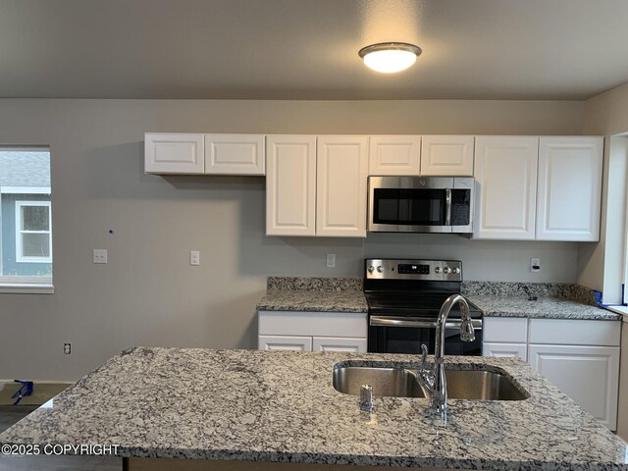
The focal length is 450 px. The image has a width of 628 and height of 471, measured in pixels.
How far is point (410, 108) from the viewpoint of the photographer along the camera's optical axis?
11.5 ft

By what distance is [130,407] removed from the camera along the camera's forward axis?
138 centimetres

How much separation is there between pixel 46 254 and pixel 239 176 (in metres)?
1.81

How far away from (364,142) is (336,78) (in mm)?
505

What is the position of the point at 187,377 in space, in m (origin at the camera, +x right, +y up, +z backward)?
(-0.46, -0.52, -1.65)

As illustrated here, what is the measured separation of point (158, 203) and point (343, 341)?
186 centimetres

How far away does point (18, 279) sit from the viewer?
12.4 ft

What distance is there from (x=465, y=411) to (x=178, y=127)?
3.04 meters

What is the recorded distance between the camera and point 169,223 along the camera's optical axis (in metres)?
3.64

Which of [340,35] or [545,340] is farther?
[545,340]

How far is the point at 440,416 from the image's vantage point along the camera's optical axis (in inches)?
53.4

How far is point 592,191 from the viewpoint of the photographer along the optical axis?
3.16 meters

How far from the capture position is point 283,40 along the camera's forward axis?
2.26 metres

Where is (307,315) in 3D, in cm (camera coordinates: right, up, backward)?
(-4, -55, -307)

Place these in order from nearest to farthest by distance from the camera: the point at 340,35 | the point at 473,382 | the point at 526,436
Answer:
the point at 526,436
the point at 473,382
the point at 340,35

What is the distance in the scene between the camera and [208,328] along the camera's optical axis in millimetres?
3682

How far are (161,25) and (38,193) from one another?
239cm

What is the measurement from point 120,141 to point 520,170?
10.1 feet

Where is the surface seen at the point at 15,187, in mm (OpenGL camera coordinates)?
(-2505, 399, -3756)

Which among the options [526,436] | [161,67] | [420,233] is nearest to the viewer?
[526,436]

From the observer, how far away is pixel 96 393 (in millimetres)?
1494

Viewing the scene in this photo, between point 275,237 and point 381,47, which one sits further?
point 275,237

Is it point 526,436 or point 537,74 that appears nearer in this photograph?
point 526,436
